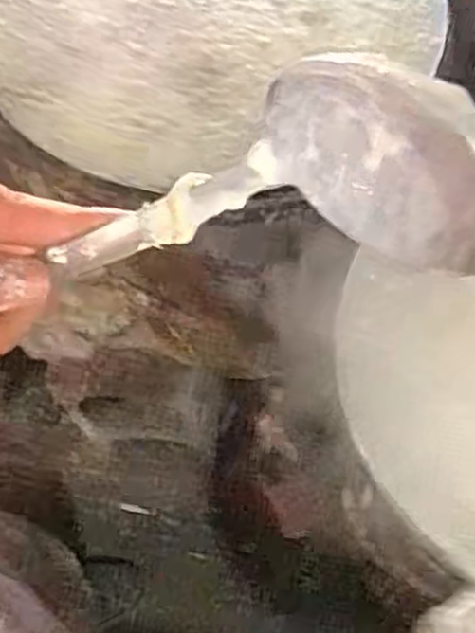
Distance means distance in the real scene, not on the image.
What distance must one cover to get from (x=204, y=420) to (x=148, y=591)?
0.404 meters

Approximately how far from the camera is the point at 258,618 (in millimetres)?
1293

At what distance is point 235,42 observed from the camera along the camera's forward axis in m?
0.650

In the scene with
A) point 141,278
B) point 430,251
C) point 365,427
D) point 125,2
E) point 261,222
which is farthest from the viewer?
point 141,278

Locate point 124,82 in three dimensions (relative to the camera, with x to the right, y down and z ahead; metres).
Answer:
(-0.085, -0.183, 0.644)

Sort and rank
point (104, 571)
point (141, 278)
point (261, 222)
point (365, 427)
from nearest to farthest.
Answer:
point (365, 427)
point (261, 222)
point (141, 278)
point (104, 571)

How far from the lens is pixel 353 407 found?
1.679 ft

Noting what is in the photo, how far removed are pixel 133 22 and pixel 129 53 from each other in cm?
3.3

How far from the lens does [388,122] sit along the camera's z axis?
0.904ft

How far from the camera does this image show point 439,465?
1.570 feet

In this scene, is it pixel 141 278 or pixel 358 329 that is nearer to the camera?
pixel 358 329

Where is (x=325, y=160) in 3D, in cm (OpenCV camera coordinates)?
(3.5, -5.9, 29.5)

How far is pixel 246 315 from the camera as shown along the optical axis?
0.786 metres

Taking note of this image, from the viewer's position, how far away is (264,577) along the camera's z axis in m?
1.327

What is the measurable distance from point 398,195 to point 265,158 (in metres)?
0.054

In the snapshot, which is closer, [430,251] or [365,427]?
[430,251]

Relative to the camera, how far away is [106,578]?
1.333 m

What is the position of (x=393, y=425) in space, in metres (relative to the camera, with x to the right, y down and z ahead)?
(0.107, 0.074, 0.500)

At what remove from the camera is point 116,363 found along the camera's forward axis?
1.047m

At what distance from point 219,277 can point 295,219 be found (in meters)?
0.163

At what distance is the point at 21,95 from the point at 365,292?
1.033 feet

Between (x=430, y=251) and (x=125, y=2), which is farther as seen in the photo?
(x=125, y=2)

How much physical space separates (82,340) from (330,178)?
2.293 ft
